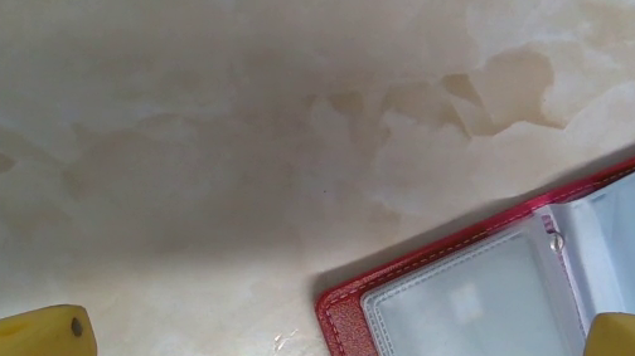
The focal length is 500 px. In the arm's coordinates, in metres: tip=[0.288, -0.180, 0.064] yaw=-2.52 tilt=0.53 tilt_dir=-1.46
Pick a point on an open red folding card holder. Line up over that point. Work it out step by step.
Open red folding card holder: at (483, 340)
Where the gripper would land: (290, 273)
Gap right in the picture ≈ 0.060 m
Gap up in the picture ≈ -0.023 m
Picture right, in the arm's axes = (cos(yaw), sin(yaw)) = (cos(-2.52), sin(-2.52)) = (-0.813, -0.582)
Picture up, in the arm's axes = (-sin(yaw), cos(yaw)) = (0.582, -0.813)
Move = gap right × picture right + gap up × picture up = 0.060 × (-0.813, -0.582) + (-0.023) × (0.582, -0.813) = (-0.062, -0.016) m
Goal = tip + move = (0.288, -0.180) + (-0.062, -0.016) = (0.226, -0.196) m
Distance to move = √((-0.062)² + (-0.016)²) = 0.064 m
Already lined up (within 0.02 m)? 0.064 ≥ 0.02, so no
